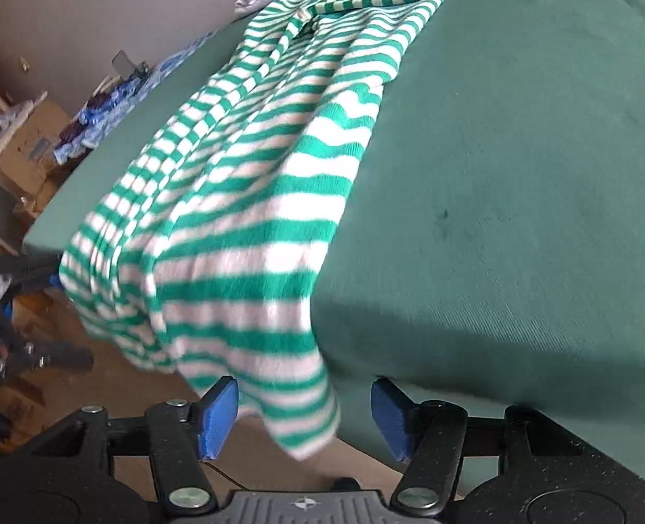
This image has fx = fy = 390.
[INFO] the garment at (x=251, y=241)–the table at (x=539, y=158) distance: 9.4 cm
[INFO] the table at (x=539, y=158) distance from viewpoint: 10.1 cm
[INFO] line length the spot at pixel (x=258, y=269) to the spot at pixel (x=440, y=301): 5.5 cm
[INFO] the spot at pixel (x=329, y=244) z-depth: 11.7 cm
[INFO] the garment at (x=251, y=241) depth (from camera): 12.1 cm
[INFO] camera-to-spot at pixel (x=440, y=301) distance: 9.0 cm
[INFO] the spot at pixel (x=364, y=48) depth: 17.9 cm
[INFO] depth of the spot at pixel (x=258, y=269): 11.6 cm
